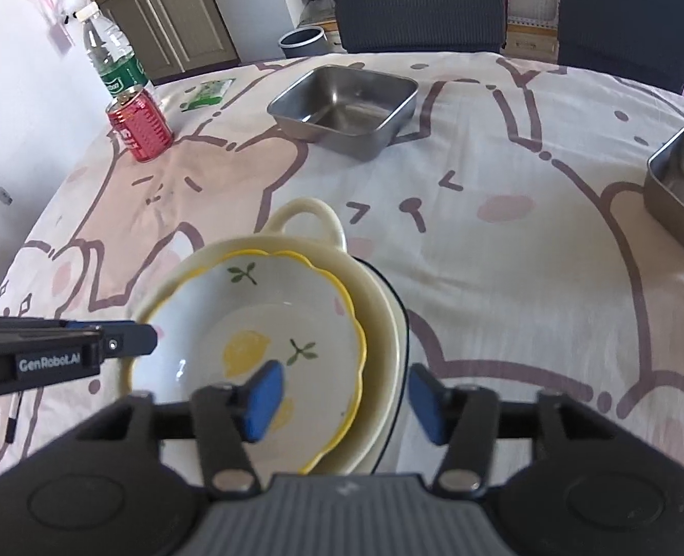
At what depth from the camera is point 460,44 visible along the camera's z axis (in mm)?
725

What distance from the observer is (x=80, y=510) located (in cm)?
4.1

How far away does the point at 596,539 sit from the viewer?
0.036 meters

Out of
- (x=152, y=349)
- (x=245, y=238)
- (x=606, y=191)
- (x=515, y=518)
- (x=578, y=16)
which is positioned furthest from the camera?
(x=578, y=16)

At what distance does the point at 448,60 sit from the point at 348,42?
0.458 metres

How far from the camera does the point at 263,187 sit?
362 mm

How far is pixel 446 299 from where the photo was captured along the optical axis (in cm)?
26.2

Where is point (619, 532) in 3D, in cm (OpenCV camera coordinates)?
(4.1, 3.7, 3.5)

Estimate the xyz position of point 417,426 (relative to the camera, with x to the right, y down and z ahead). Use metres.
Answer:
(0.047, 0.092, 0.220)

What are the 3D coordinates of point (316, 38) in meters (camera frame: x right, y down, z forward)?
(-0.131, -1.203, 1.651)

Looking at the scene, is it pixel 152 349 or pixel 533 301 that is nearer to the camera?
pixel 152 349

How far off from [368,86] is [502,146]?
0.157m

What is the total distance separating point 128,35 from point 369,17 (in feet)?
7.365

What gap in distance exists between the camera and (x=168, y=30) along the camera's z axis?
189.9cm

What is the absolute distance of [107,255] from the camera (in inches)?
14.50

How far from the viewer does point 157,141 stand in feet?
1.429

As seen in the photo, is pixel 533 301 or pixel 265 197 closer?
pixel 533 301

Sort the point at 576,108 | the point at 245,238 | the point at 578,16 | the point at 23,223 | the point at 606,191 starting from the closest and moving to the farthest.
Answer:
the point at 245,238 < the point at 606,191 < the point at 576,108 < the point at 578,16 < the point at 23,223

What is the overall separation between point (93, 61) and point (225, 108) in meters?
0.222

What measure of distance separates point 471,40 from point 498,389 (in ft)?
2.640

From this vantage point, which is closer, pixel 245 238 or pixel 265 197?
pixel 245 238

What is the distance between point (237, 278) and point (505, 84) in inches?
14.38

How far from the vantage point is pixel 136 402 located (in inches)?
3.09
